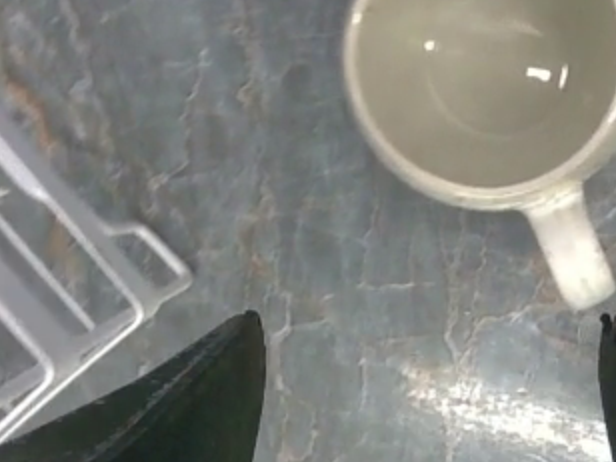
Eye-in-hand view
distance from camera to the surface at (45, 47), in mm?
It's roughly 340 mm from the lens.
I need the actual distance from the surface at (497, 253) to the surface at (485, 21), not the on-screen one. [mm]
Around 89 mm.
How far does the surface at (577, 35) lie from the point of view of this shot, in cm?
Roughly 28.0 cm.
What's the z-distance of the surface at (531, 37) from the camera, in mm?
Depth: 282 mm.
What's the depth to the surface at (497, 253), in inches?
About 12.0 in.
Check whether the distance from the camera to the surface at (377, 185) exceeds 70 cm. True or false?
false
